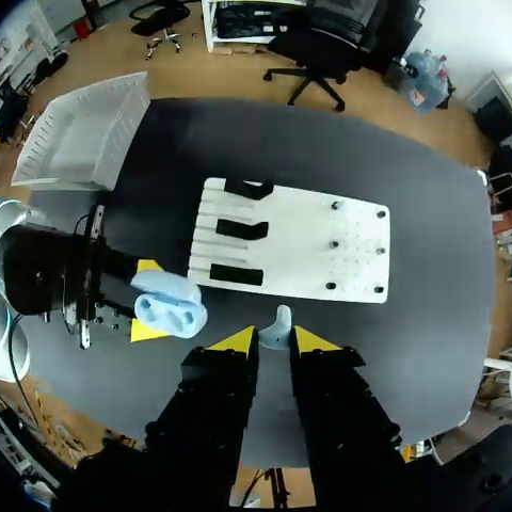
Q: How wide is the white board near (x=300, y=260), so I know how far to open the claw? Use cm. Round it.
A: 16 cm
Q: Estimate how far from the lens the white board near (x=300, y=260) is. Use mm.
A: 314 mm
